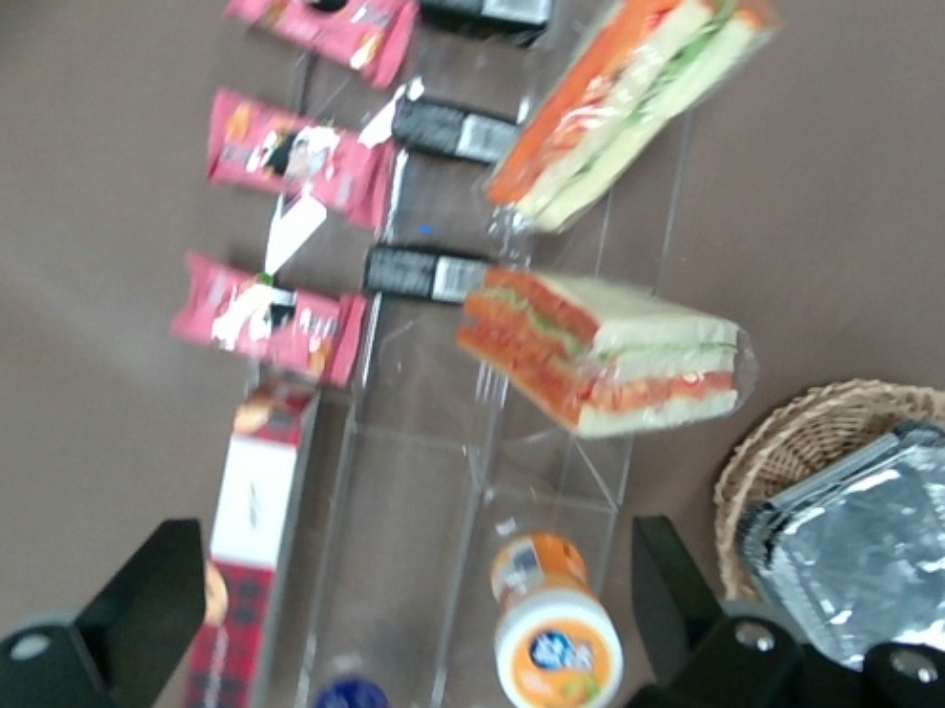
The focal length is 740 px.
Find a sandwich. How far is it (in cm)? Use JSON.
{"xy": [611, 357], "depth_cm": 29.0}
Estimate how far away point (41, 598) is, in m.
0.552
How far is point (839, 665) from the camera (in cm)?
9.9
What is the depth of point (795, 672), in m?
0.089
